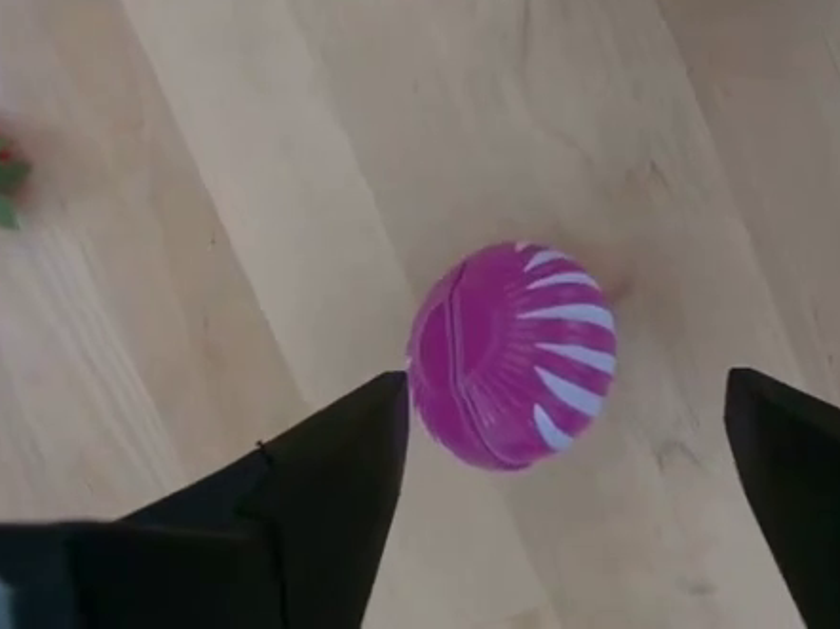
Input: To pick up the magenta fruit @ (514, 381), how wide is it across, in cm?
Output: 5.3
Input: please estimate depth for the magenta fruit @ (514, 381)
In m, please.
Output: 0.134
